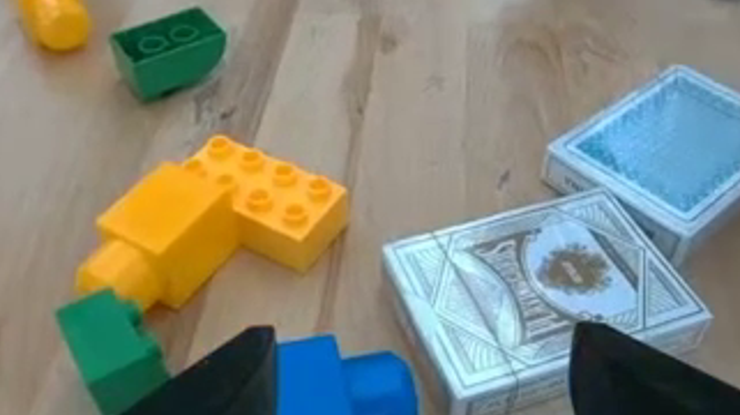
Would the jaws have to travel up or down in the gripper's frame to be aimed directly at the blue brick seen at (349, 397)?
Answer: down
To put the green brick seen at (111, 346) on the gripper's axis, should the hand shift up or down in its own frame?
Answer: down
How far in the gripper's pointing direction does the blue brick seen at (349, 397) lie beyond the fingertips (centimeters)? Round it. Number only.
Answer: 8
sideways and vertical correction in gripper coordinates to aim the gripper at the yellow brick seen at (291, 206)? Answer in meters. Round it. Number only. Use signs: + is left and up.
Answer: [0.03, -0.03]
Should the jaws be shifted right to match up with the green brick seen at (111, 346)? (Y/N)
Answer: N
